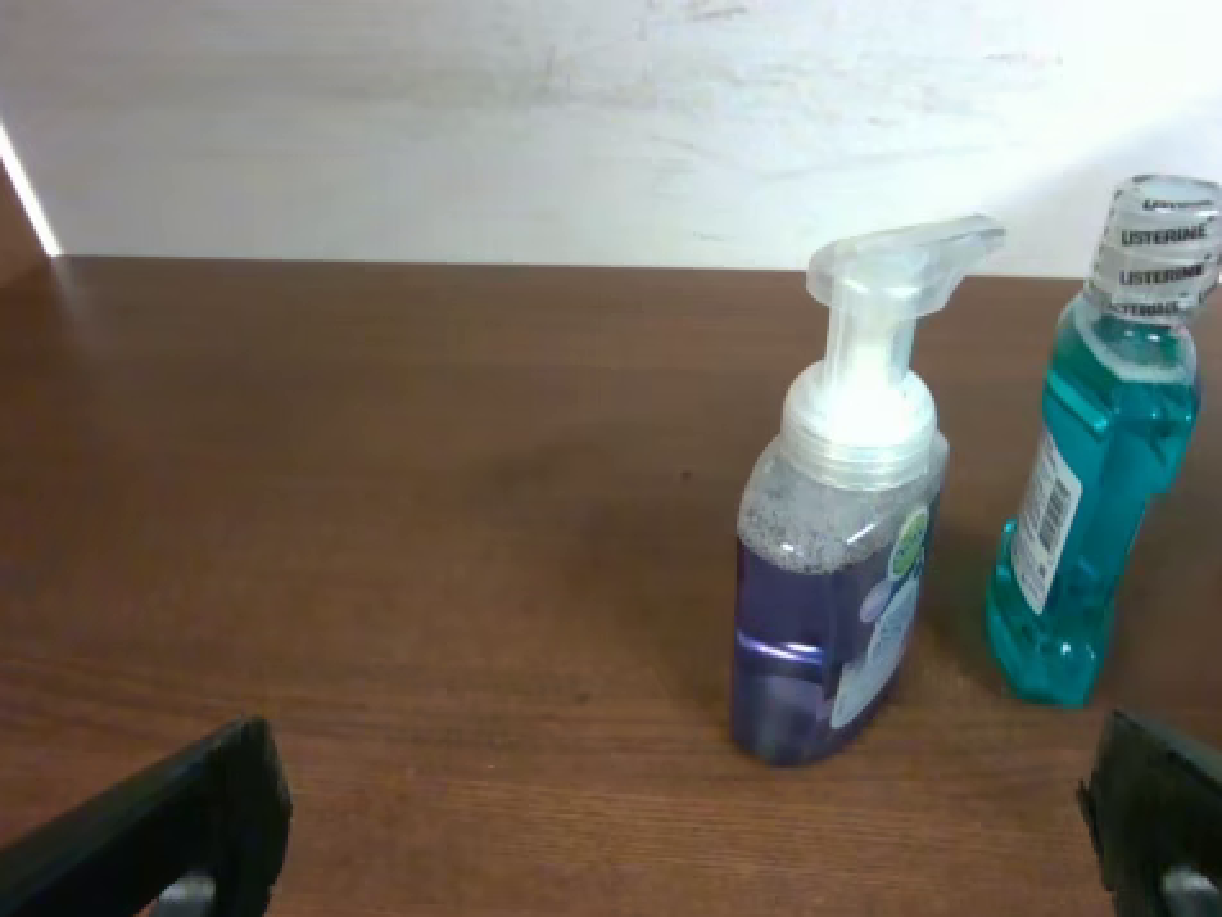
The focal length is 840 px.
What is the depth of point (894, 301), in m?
0.199
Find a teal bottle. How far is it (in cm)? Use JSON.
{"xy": [1123, 373], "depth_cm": 23.3}
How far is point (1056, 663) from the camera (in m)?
0.283
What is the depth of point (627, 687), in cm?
30.1
